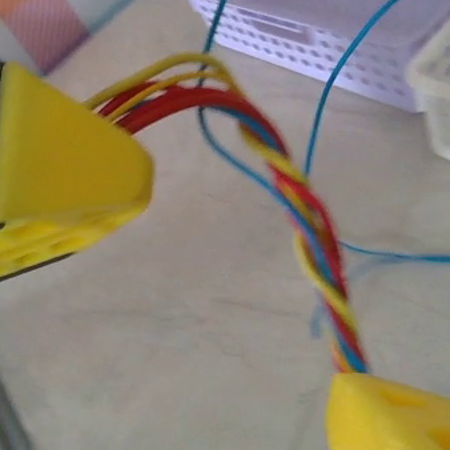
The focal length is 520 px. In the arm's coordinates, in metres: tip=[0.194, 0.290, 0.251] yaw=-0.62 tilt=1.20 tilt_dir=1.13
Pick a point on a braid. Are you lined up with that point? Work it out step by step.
Braid: pixel (316, 244)
Where the gripper would land, going straight down: below the image
Offset right in the image ~ 0.030 m
Offset up in the image ~ 0.049 m
Image right, in the arm's axes = (cos(yaw), sin(yaw)) = (cos(-0.62), sin(-0.62)) = (0.814, -0.581)
Image up, in the arm's axes = (-sin(yaw), cos(yaw)) = (0.581, 0.814)
Move = offset right * image right + offset up * image up = 0.030 * (0.814, -0.581) + 0.049 * (0.581, 0.814) = (0.053, 0.022) m
Target = tip + move = (0.194, 0.290) + (0.053, 0.022) = (0.247, 0.312) m
Length of the move = sqrt(0.053**2 + 0.022**2) = 0.057 m
Lined up (within 0.02 m)? 0.057 >= 0.02, so no
